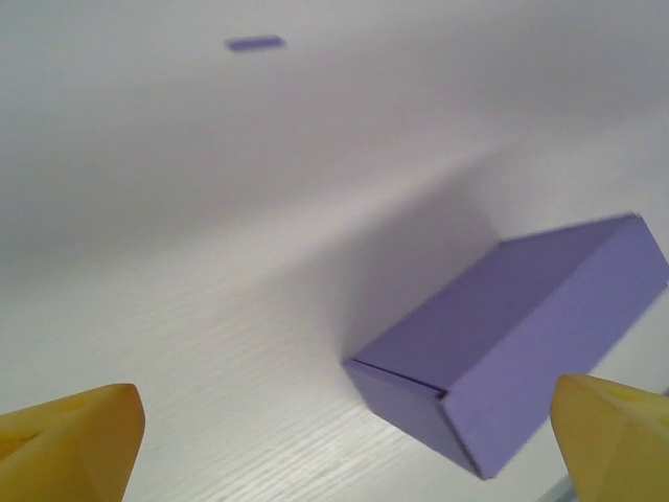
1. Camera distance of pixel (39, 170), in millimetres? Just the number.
205
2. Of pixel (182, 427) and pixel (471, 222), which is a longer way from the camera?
pixel (471, 222)
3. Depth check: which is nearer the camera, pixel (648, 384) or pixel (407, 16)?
pixel (407, 16)
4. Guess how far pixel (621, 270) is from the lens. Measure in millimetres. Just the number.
208
